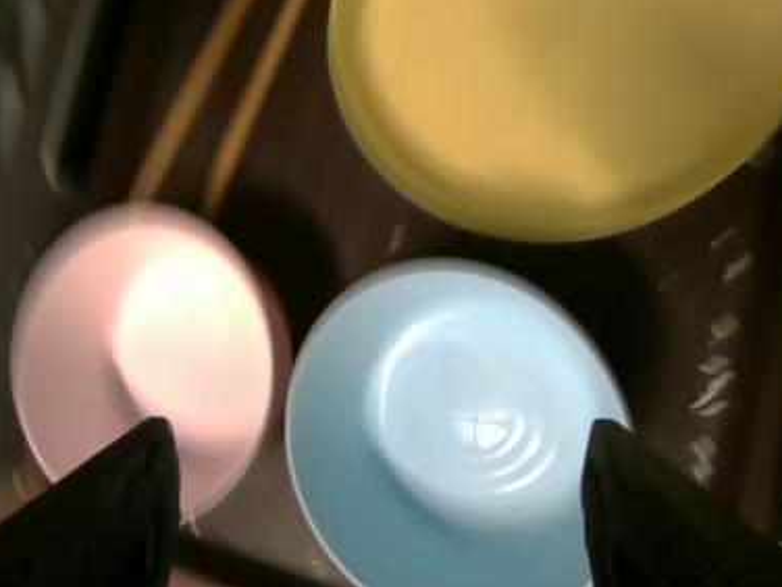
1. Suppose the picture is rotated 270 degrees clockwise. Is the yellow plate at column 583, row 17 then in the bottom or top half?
top
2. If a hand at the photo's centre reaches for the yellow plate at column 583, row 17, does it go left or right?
right
